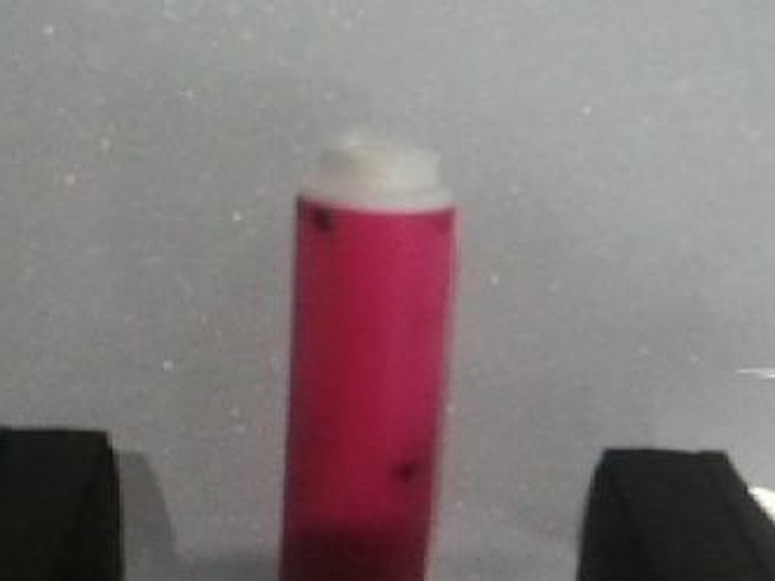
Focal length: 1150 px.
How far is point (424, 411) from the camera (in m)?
0.108
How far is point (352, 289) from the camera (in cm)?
10.4
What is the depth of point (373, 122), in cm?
11.6
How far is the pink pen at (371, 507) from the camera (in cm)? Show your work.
Real size: about 1.5 cm
Edges: (283, 503), (435, 510)
Size in the image = sqrt((435 - 283)^2 + (510 - 503)^2) = 152 px
Depth = focal length * real size / size in the image = 1150 * 1.5 / 152 = 11.3 cm
